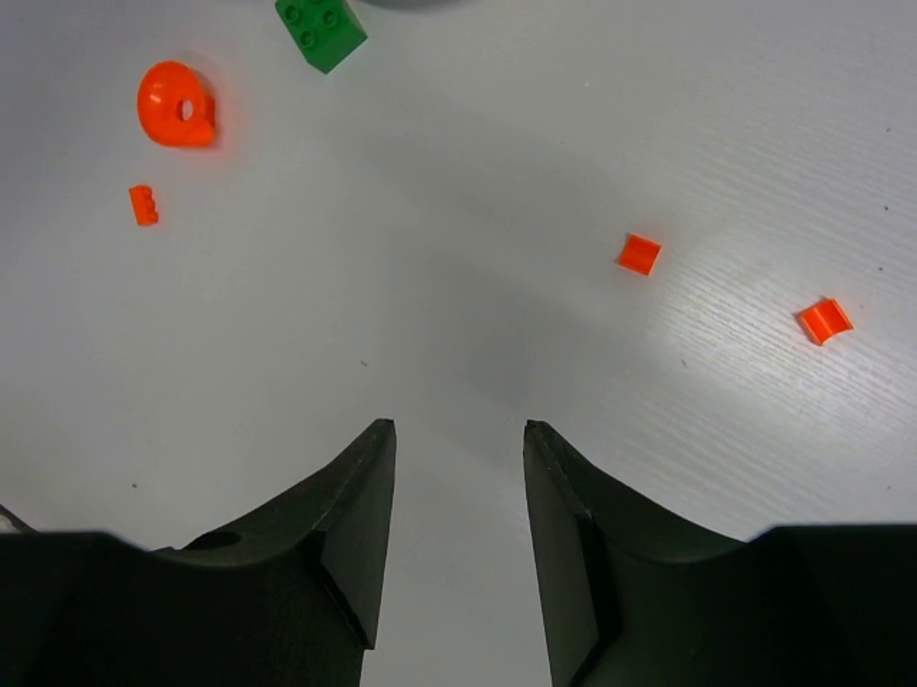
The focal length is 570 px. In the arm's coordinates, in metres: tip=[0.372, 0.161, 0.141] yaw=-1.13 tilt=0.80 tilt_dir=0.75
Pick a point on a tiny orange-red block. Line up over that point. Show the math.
Tiny orange-red block: at (826, 318)
Going straight down, the gripper lands at: (551, 360)
Offset right in the image ≈ 0.126 m
Offset up in the image ≈ 0.023 m
Image right, in the arm's axes = (cos(yaw), sin(yaw)) = (cos(-1.13), sin(-1.13)) = (0.427, -0.904)
Image up, in the arm's axes = (-sin(yaw), cos(yaw)) = (0.904, 0.427)
Move = offset right · image right + offset up · image up = 0.126 · (0.427, -0.904) + 0.023 · (0.904, 0.427) = (0.075, -0.104) m
New position = tip + move = (0.372, 0.161) + (0.075, -0.104) = (0.447, 0.057) m
Length of the move = √(0.075² + (-0.104)²) = 0.128 m
Lined up before the move (within 0.02 m)? 0.128 ≥ 0.02, so no
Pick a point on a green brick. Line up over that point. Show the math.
Green brick: at (325, 32)
Going straight down, the gripper lands at: (551, 360)
Offset right in the image ≈ -0.114 m
Offset up in the image ≈ 0.171 m
Image right, in the arm's axes = (cos(yaw), sin(yaw)) = (cos(-1.13), sin(-1.13)) = (0.427, -0.904)
Image up, in the arm's axes = (-sin(yaw), cos(yaw)) = (0.904, 0.427)
Move = offset right · image right + offset up · image up = -0.114 · (0.427, -0.904) + 0.171 · (0.904, 0.427) = (0.106, 0.176) m
New position = tip + move = (0.372, 0.161) + (0.106, 0.176) = (0.478, 0.337) m
Length of the move = √(0.106² + 0.176²) = 0.205 m
Lined up before the move (within 0.02 m)? 0.205 ≥ 0.02, so no
